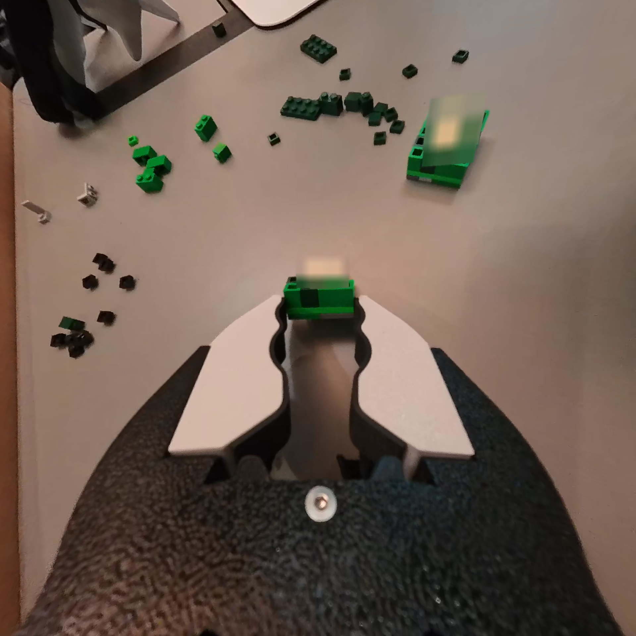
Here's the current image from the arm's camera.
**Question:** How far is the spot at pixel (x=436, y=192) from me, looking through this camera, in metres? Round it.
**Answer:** The spot at pixel (x=436, y=192) sits about 0.16 metres away.

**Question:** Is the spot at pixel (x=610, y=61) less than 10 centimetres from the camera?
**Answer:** Nope

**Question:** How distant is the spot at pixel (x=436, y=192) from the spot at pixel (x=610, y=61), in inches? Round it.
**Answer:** I get 5 inches.

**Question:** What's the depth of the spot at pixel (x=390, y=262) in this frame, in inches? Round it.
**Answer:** 6 inches.

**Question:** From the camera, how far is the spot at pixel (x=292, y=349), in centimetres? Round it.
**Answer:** Close to 15 centimetres.

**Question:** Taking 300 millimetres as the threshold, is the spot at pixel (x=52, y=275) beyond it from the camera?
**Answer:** Nope

